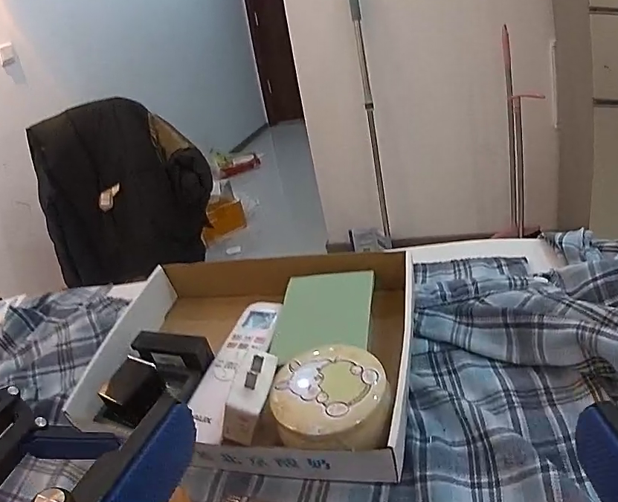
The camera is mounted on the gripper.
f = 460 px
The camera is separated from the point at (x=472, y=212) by one hundred seventy centimetres.
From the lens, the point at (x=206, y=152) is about three hundred thirty-nine centimetres away.
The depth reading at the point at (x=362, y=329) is thirty-one centimetres.
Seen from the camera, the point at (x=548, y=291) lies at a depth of thirty-two centimetres.
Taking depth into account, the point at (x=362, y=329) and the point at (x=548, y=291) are fifteen centimetres apart.
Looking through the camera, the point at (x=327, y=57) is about one hundred fifty-seven centimetres away.
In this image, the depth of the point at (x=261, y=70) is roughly four hundred twenty-six centimetres.
